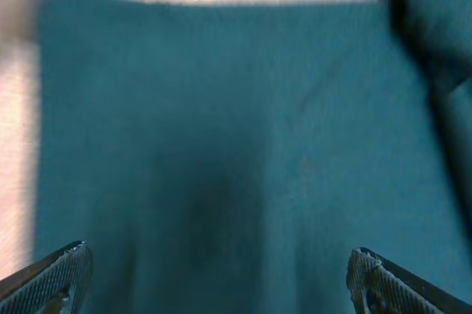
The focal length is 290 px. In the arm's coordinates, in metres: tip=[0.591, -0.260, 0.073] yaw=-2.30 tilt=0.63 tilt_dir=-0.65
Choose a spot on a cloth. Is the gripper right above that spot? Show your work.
Cloth: at (244, 160)
Going straight down, the gripper lands at: (226, 234)
Offset right in the picture ≈ 0.010 m
Offset up in the picture ≈ 0.047 m
Picture right, in the arm's axes = (cos(yaw), sin(yaw)) = (cos(-2.30), sin(-2.30)) = (-0.666, -0.746)
Picture up, in the arm's axes = (-sin(yaw), cos(yaw)) = (0.746, -0.666)
Move = offset right · picture right + offset up · picture up = 0.010 · (-0.666, -0.746) + 0.047 · (0.746, -0.666) = (0.028, -0.039) m
Goal = tip + move = (0.591, -0.260) + (0.028, -0.039) = (0.619, -0.299) m
Distance to move = √(0.028² + (-0.039)²) = 0.048 m
Lined up (within 0.02 m)? 0.048 ≥ 0.02, so no
